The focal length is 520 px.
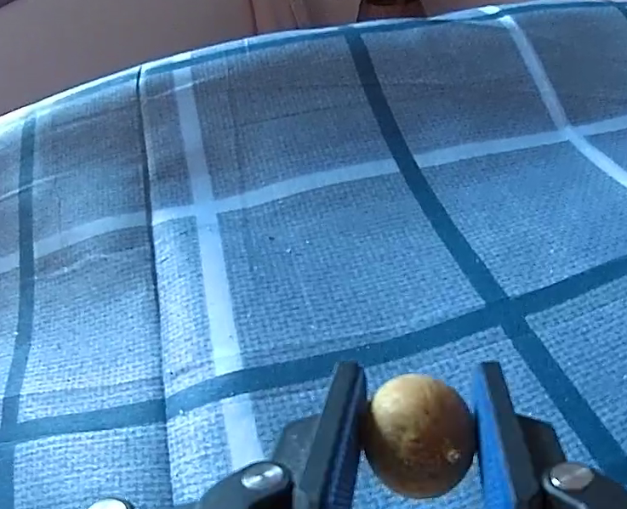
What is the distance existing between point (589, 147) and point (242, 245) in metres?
0.20

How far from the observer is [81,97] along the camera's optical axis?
0.29 m

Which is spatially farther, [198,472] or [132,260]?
[132,260]

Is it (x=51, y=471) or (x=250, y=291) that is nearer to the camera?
(x=51, y=471)

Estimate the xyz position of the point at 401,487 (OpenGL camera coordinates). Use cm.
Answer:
(1.7, -5.0, -10.2)

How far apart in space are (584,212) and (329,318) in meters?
0.13

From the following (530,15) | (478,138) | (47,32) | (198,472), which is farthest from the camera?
(47,32)

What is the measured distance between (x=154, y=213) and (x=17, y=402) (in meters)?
0.11

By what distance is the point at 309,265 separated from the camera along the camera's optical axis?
0.22 metres

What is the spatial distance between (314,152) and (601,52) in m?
0.21

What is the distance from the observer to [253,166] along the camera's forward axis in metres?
0.26

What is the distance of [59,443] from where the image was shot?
17.3 centimetres

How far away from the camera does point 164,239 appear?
0.24 m

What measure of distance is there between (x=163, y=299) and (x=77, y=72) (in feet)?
4.41

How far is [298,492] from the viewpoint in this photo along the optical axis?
0.08 m

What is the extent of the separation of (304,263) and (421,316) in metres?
0.06

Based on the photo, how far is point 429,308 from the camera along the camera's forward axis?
19.4 cm

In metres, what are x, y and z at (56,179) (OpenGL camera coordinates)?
(-0.146, 0.040, -0.265)

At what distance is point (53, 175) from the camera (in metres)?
0.27

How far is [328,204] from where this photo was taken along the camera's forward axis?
246 millimetres

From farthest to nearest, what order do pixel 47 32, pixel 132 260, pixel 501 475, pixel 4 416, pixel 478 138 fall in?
pixel 47 32, pixel 478 138, pixel 132 260, pixel 4 416, pixel 501 475

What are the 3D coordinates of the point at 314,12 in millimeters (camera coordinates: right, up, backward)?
(-32, 1104, -2209)

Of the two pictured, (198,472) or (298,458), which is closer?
(298,458)
